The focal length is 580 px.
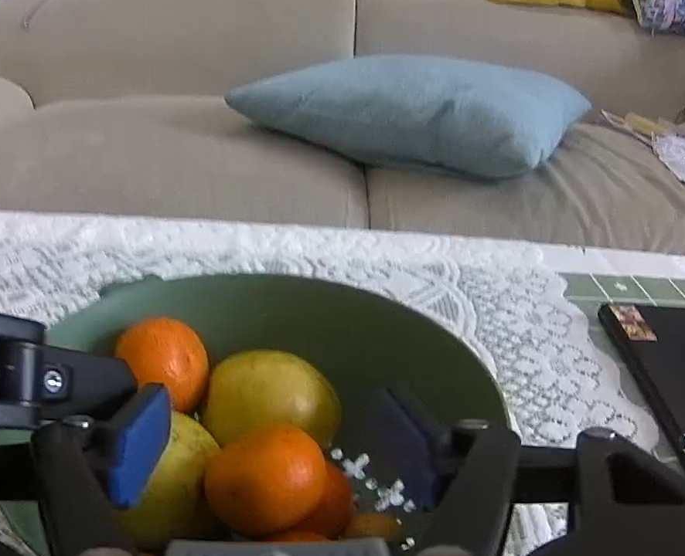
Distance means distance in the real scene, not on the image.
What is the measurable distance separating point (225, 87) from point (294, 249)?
79.7cm

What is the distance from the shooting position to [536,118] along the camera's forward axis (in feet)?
2.221

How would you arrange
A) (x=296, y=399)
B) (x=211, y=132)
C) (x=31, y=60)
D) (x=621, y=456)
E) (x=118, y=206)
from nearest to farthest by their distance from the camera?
(x=621, y=456)
(x=296, y=399)
(x=118, y=206)
(x=211, y=132)
(x=31, y=60)

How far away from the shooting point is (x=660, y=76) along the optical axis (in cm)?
119.7

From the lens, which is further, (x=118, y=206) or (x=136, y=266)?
(x=118, y=206)

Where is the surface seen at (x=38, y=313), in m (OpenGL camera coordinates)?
(-0.224, -0.028, -0.387)

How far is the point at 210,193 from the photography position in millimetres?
641

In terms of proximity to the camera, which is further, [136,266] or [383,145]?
[383,145]

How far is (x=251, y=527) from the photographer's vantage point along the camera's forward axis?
0.614 ft

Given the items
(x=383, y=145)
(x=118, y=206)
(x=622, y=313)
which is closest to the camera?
(x=622, y=313)

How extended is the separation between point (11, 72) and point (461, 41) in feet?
3.454

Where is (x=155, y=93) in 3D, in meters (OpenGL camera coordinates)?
(-0.406, 0.407, -1.181)

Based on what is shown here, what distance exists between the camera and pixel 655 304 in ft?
1.428

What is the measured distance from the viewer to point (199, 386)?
25.6 centimetres

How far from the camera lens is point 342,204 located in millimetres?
675

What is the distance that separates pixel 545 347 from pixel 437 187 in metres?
0.335

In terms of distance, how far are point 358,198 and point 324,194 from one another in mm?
47

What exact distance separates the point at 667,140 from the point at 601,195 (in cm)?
36.4

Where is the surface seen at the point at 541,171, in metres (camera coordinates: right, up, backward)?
(0.270, 0.140, -0.740)

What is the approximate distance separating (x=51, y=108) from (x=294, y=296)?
971 mm

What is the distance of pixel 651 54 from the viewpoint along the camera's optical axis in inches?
46.60

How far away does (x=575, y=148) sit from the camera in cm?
83.9
